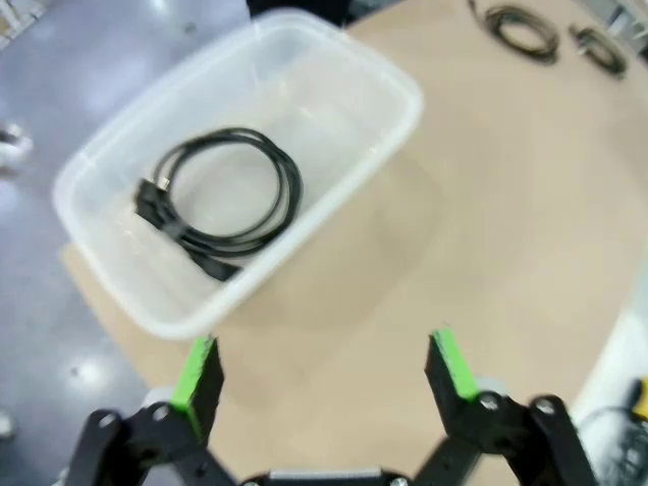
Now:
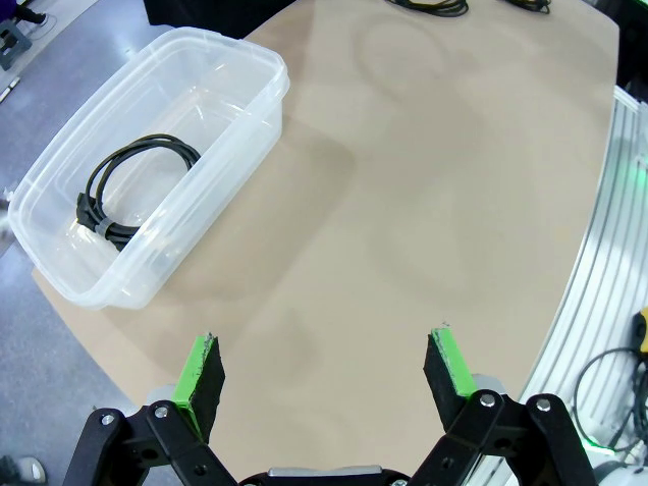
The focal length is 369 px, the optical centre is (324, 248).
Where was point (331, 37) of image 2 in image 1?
[432, 58]
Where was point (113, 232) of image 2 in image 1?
[188, 238]
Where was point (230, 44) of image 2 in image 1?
[354, 49]
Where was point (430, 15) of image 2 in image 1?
[524, 59]
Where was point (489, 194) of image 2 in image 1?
[560, 263]
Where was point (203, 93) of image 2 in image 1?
[295, 88]
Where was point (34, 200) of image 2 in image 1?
[88, 180]
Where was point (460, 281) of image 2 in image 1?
[525, 344]
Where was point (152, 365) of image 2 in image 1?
hidden
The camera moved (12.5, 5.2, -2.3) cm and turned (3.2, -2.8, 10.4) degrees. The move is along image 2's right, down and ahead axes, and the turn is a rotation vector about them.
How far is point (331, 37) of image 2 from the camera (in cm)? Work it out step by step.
In image 1: (432, 58)
Lens distortion: too large to triangulate
Estimated depth ≈ 53.0 cm
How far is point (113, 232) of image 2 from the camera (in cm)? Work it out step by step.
In image 1: (188, 238)
Lens distortion: too large to triangulate
Estimated depth ≈ 37.1 cm
